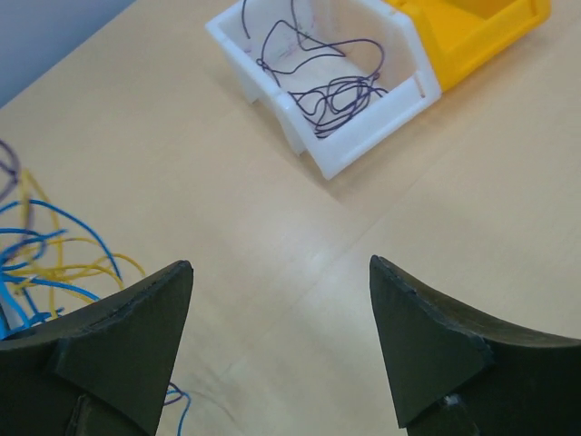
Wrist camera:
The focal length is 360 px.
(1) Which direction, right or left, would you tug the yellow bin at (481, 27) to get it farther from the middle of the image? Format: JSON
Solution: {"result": "right"}
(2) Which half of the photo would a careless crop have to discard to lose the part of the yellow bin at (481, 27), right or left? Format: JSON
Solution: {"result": "right"}
